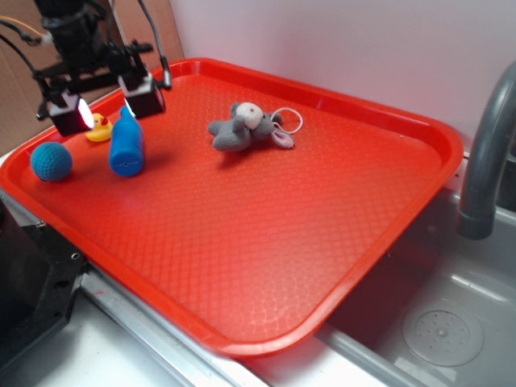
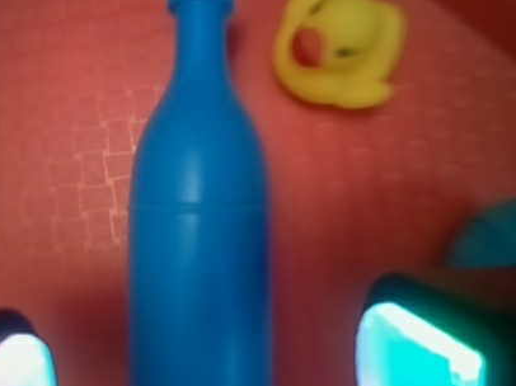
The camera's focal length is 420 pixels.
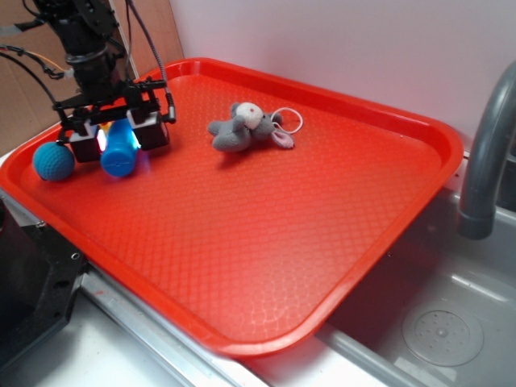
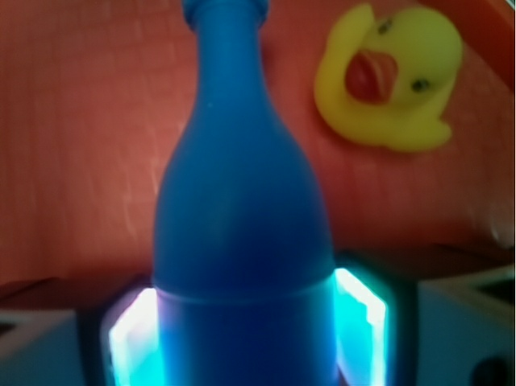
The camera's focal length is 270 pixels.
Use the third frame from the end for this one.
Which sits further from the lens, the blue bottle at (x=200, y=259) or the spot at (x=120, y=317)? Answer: the spot at (x=120, y=317)
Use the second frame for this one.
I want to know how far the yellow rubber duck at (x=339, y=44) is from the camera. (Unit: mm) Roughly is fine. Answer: 93 millimetres
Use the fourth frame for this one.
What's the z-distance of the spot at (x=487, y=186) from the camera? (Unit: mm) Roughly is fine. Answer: 70 millimetres
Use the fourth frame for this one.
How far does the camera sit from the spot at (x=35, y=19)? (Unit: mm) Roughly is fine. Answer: 70 millimetres
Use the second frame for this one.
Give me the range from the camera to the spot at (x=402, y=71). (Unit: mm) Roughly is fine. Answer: 122 millimetres
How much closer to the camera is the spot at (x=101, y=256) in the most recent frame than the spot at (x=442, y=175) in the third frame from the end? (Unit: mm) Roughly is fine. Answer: 51 millimetres
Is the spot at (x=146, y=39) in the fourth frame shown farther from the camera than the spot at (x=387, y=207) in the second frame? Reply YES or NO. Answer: NO
